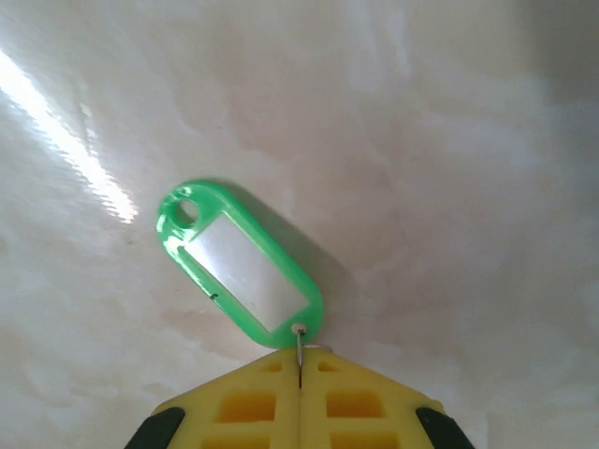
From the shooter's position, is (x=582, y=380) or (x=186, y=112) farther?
(x=582, y=380)

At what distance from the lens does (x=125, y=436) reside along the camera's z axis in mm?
122

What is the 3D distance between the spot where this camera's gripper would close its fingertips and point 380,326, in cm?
2.7

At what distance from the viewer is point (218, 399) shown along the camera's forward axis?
0.067 m

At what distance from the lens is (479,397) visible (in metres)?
0.120

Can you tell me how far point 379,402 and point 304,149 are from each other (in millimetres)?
54

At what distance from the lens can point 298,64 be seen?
7.6 centimetres

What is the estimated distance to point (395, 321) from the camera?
106mm

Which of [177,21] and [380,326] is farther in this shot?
[380,326]

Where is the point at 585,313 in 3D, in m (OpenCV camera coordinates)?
(0.084, 0.025, 0.107)

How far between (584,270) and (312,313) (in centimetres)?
7.6

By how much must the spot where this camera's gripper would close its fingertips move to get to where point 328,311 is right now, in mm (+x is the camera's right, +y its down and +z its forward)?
(7, -12, 10)

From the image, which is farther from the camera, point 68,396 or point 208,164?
point 68,396

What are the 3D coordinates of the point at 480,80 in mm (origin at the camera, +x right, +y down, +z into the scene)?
(39, -32, 79)

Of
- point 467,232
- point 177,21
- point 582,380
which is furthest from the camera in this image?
point 582,380

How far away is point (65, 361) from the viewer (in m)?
0.107

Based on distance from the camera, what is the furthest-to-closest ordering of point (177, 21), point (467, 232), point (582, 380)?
point (582, 380), point (467, 232), point (177, 21)

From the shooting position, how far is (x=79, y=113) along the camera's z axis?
79mm

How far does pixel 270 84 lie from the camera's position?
0.078 m

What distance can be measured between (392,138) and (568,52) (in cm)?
4.0

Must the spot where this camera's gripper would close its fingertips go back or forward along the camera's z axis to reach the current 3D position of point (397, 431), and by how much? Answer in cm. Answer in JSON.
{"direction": "back", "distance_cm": 3.6}

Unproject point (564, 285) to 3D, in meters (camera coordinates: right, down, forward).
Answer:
(0.075, 0.016, 0.103)

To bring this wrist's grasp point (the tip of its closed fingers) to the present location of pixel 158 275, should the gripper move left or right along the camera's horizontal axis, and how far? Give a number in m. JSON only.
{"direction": "left", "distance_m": 0.038}

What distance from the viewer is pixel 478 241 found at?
0.096 metres

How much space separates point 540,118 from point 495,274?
4.2 centimetres

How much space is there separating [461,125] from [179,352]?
0.097 metres
